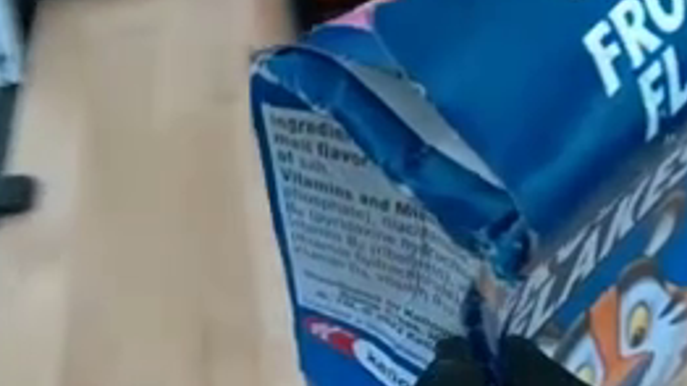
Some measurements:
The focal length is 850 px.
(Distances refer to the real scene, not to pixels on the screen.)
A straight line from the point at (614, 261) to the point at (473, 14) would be 50 mm long.
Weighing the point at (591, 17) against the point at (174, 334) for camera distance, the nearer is the point at (591, 17).
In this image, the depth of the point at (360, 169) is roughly 100 mm.
